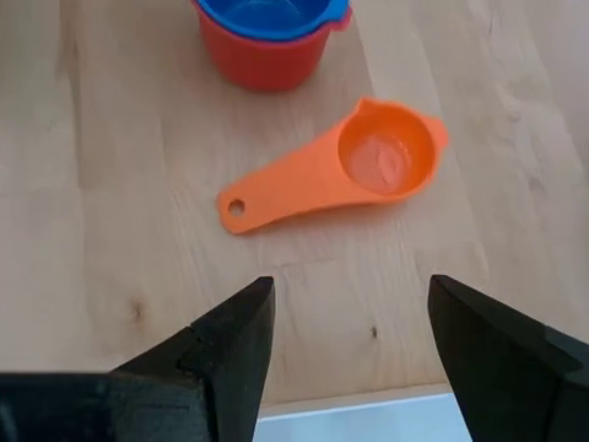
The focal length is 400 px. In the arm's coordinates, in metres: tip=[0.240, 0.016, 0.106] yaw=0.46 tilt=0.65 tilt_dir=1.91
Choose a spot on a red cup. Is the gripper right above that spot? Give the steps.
Red cup: pixel (261, 55)
Going straight down, the gripper lands at: (312, 314)
Gap right in the image ≈ -0.032 m
Gap up in the image ≈ 0.136 m
Image right, in the arm's axes = (cos(yaw), sin(yaw)) = (cos(0.46), sin(0.46)) = (0.896, 0.444)
Image up, in the arm's axes = (-sin(yaw), cos(yaw)) = (-0.444, 0.896)
Move = gap right × image right + gap up × image up = -0.032 × (0.896, 0.444) + 0.136 × (-0.444, 0.896) = (-0.089, 0.108) m
New position = tip + move = (0.240, 0.016) + (-0.089, 0.108) = (0.151, 0.124) m
Length of the move = √((-0.089)² + 0.108²) = 0.140 m
Lined up (within 0.02 m)? 0.140 ≥ 0.02, so no
